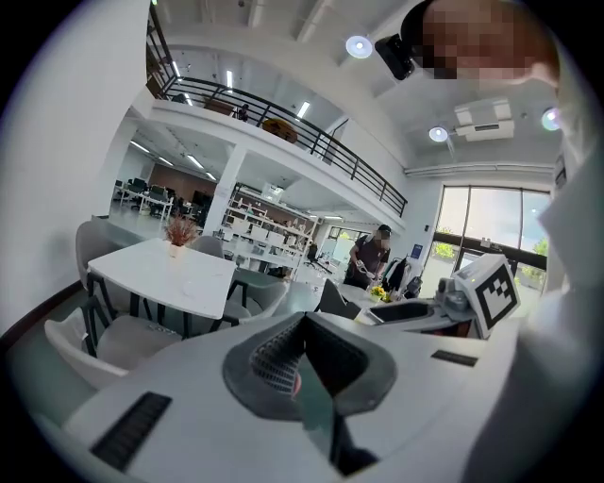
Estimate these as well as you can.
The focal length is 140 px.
point x=350, y=234 depth estimate ... 5.79 m
point x=343, y=143 compared to point x=307, y=295, nearer ... point x=307, y=295
lens-to-point x=261, y=239 distance ... 2.96 m
sensor-to-point x=302, y=136 distance ... 2.83 m
range to point x=209, y=128 ... 2.04 m
Euclidean distance point x=307, y=295 to point x=213, y=283 ... 2.53 m
